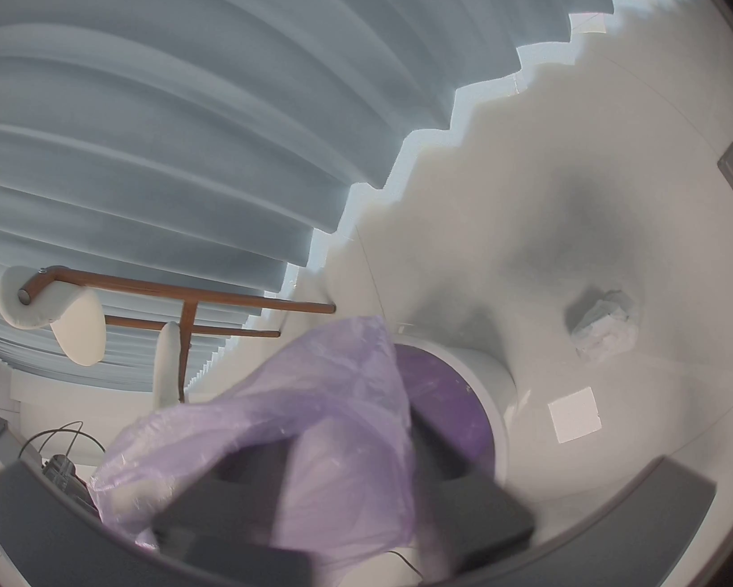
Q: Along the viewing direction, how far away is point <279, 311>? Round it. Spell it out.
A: ninety centimetres
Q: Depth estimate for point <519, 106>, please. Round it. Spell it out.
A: thirty-seven centimetres
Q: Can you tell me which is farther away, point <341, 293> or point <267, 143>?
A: point <341, 293>
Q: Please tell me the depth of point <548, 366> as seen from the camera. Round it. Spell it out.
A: thirty-two centimetres
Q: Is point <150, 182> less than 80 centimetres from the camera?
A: yep
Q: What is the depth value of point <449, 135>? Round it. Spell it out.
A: forty-nine centimetres
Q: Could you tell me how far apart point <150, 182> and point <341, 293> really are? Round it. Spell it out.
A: sixty centimetres
